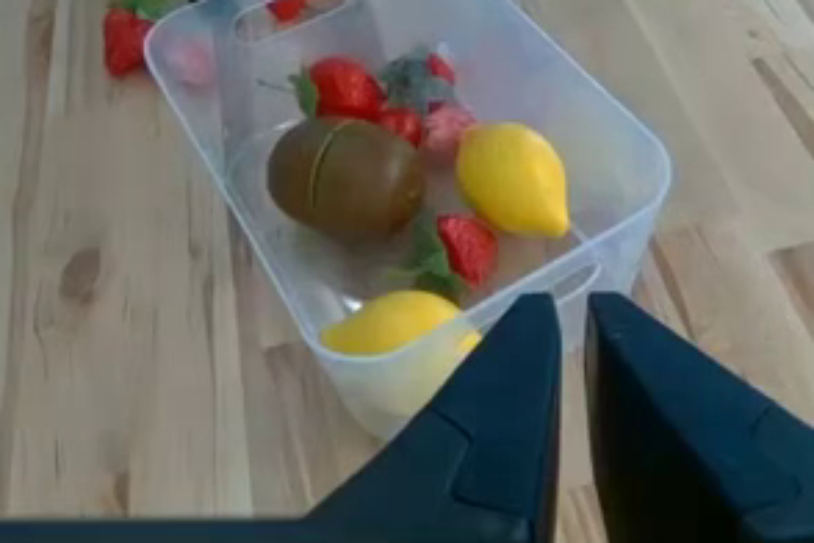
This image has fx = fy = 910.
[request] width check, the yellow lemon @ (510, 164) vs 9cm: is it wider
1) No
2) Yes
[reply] 1) No
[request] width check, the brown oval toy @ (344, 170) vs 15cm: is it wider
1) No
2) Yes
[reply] 1) No
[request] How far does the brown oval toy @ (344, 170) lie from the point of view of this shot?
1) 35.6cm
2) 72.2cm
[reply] 1) 35.6cm
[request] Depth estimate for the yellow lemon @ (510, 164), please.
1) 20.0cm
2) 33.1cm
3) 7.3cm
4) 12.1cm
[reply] 2) 33.1cm
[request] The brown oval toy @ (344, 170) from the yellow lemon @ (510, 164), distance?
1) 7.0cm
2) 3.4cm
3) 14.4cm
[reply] 1) 7.0cm
